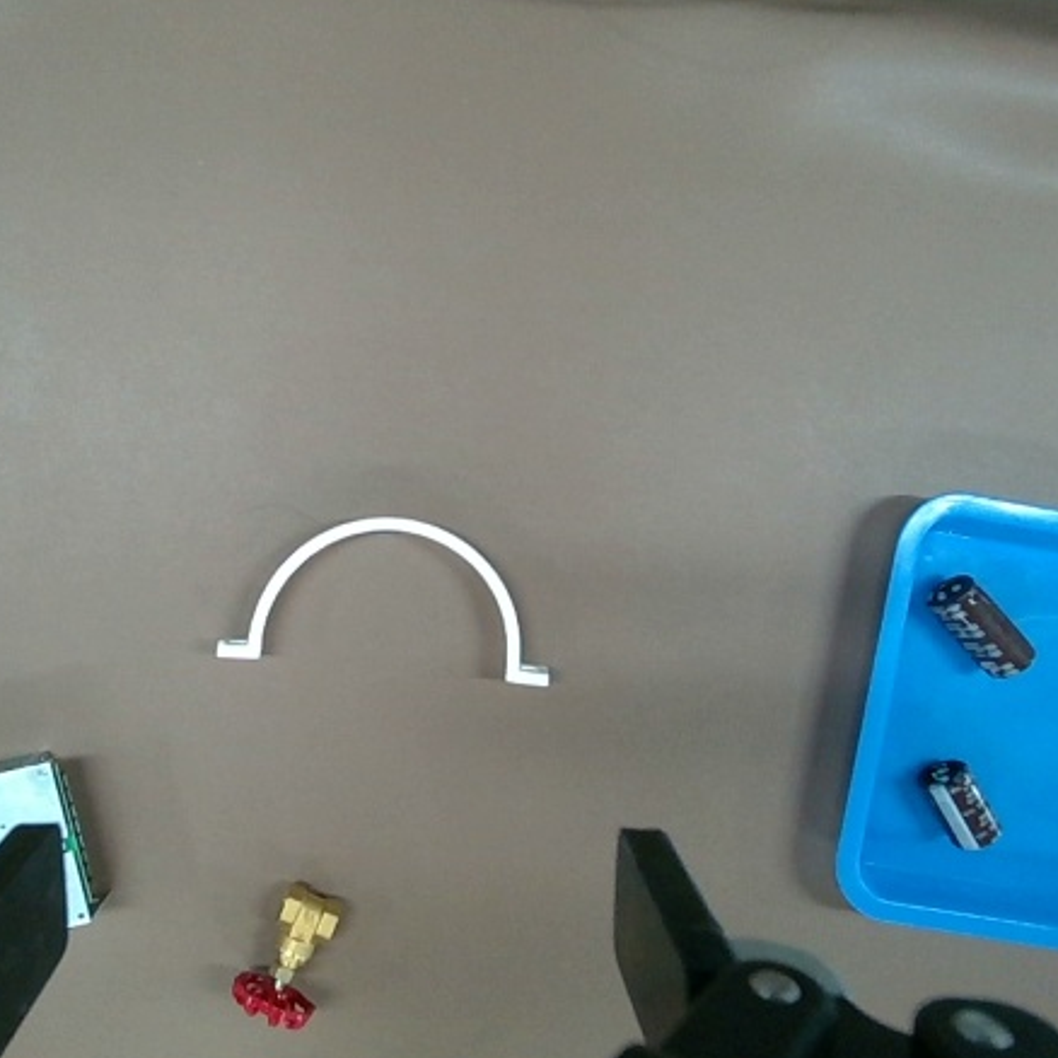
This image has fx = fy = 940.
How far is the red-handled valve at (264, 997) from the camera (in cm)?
56.4
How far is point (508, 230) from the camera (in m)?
0.571
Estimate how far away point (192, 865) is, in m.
0.581
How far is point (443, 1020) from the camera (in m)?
0.590
